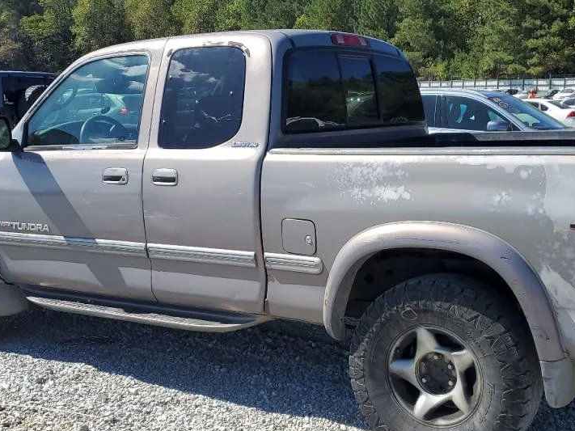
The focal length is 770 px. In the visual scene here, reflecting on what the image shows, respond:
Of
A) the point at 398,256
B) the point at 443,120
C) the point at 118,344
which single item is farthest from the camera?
the point at 443,120

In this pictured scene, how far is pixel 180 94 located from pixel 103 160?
1.95 feet

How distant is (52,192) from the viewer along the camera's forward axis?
15.5 feet

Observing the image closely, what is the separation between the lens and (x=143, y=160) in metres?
4.32

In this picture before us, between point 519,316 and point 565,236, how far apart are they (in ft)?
1.51

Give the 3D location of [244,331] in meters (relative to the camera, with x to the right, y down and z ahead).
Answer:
(-0.30, 0.83, 5.44)

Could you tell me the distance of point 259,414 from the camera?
163 inches

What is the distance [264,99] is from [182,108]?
1.80 ft

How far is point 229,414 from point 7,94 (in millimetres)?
14593

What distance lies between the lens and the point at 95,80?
15.7 ft

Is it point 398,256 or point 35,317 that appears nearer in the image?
point 398,256

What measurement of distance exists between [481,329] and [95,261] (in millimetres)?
2435

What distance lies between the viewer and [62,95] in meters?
4.90

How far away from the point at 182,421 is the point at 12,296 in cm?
178

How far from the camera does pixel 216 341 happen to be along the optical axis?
17.5ft

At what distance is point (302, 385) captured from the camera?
451 centimetres

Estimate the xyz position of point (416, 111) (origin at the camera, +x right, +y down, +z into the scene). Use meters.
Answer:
(0.87, -0.70, 5.22)

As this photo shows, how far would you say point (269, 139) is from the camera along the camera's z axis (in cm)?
395

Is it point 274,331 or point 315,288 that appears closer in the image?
point 315,288

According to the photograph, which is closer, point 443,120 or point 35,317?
point 35,317

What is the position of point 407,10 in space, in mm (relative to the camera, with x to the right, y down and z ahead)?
(11814, -19819, 76081)

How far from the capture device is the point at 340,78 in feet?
14.7

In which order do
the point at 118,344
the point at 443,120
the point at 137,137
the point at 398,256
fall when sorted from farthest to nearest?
1. the point at 443,120
2. the point at 118,344
3. the point at 137,137
4. the point at 398,256
